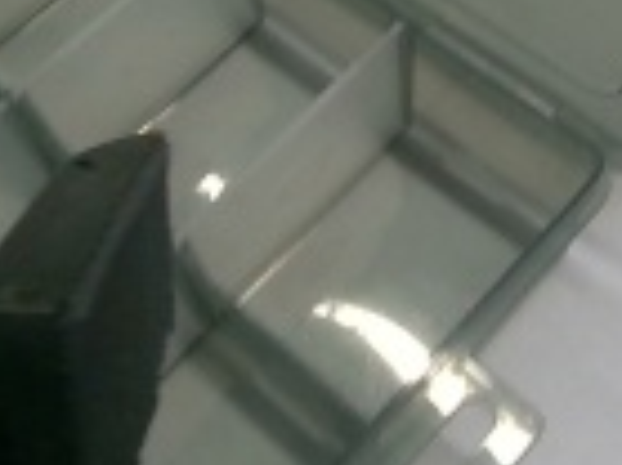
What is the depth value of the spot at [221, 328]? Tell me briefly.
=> The camera is 0.211 m from the spot at [221, 328].
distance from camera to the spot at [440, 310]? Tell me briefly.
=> Close to 0.209 m.
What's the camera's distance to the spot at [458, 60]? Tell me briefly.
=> Close to 0.190 m.
